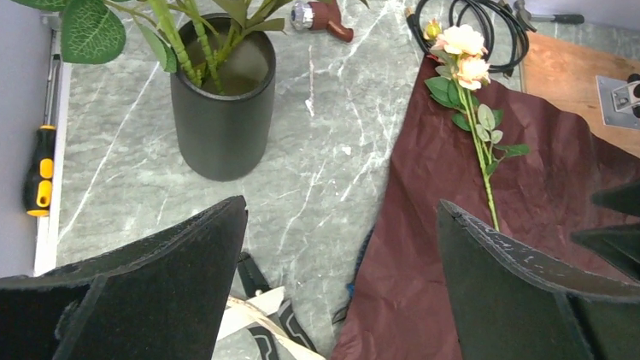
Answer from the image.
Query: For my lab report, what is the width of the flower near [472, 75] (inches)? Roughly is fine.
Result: 2 in
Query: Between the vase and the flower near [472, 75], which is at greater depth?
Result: the flower
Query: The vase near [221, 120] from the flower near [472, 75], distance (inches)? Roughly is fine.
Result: 15 in
